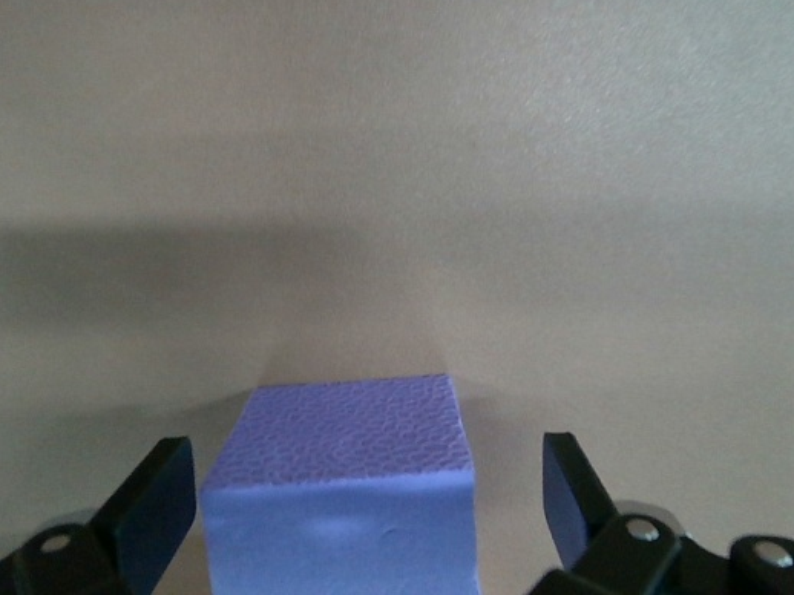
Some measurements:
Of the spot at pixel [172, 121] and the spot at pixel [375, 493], the spot at pixel [375, 493] is higher.
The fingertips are 21 millimeters off the table.
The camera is 178 millimeters above the table.
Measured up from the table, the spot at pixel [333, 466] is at 54 millimeters.
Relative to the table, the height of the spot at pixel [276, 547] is 61 millimeters.
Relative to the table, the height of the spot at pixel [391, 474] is 59 millimeters.
